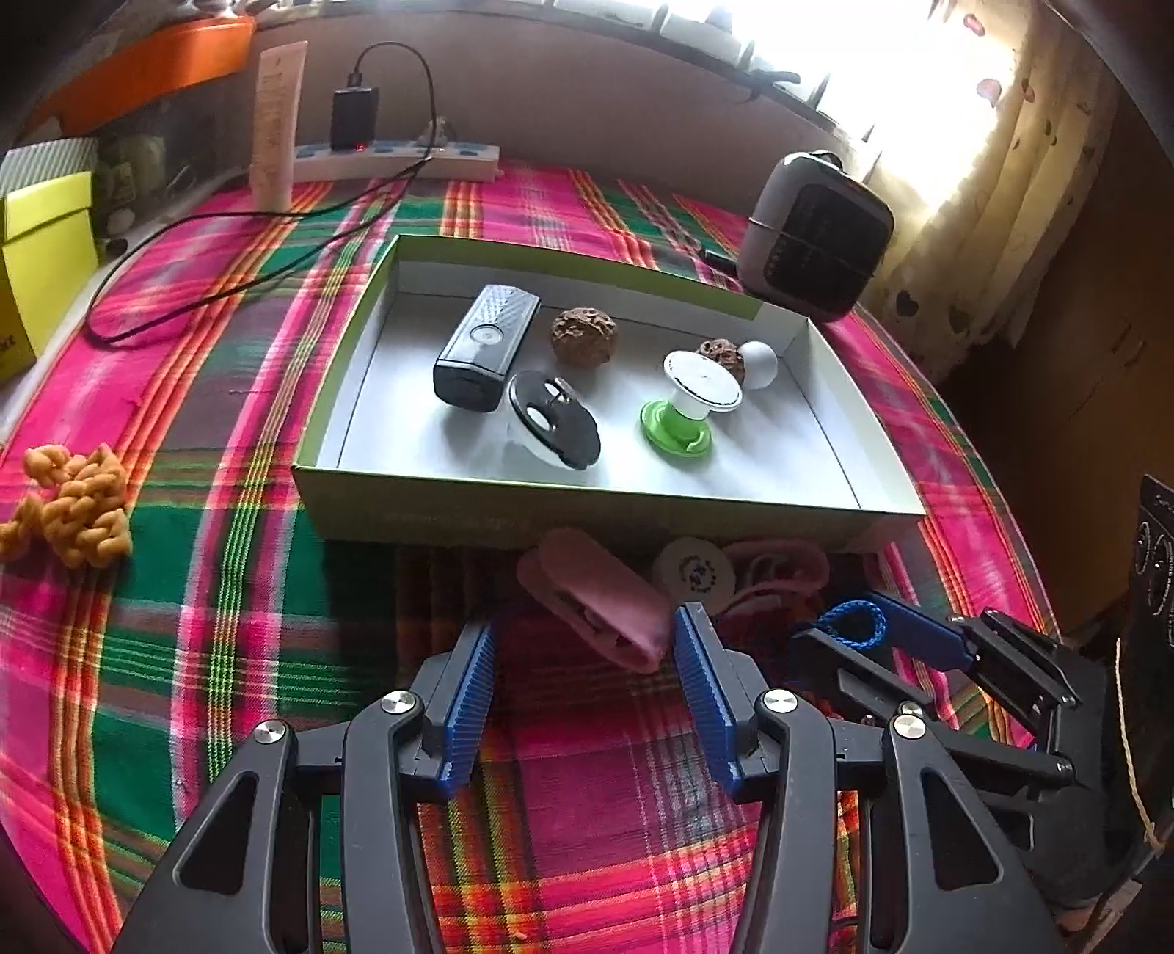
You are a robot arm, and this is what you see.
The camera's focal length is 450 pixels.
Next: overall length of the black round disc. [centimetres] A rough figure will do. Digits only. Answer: 4
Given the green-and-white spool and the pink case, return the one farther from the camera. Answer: green-and-white spool
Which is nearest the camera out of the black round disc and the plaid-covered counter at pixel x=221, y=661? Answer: plaid-covered counter
